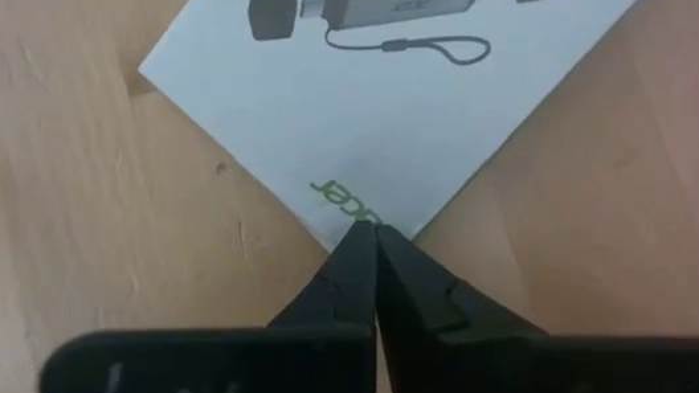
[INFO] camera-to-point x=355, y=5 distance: 101 millimeters.
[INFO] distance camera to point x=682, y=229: 111 millimeters.
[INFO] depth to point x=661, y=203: 111 millimeters.
